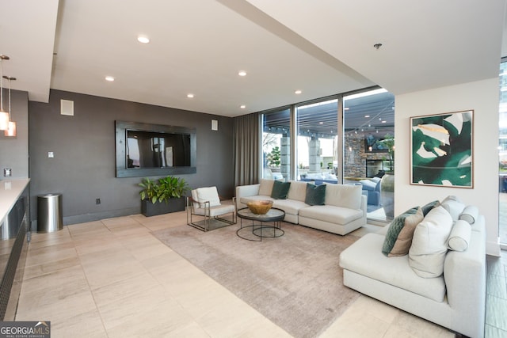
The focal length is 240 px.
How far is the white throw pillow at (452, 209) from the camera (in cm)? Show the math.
Opposite edges: (443, 199), (458, 218)
Physical size: about 27.3 cm
Size in pixels = sqrt((458 - 443)^2 + (218 - 199)^2) = 24 px
Depth = focal length * physical size / size in pixels = 240 * 27.3 / 24 = 273.0 cm
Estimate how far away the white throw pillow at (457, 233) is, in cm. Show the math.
Opposite edges: (459, 219), (459, 251)
Physical size: about 25.0 cm
Size in pixels = 251 - 219 = 32 px
Depth = focal length * physical size / size in pixels = 240 * 25.0 / 32 = 187.5 cm
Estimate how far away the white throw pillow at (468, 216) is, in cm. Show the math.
Opposite edges: (476, 207), (468, 223)
Physical size: about 19.0 cm
Size in pixels = sqrt((476 - 468)^2 + (223 - 207)^2) = 18 px
Depth = focal length * physical size / size in pixels = 240 * 19.0 / 18 = 253.3 cm
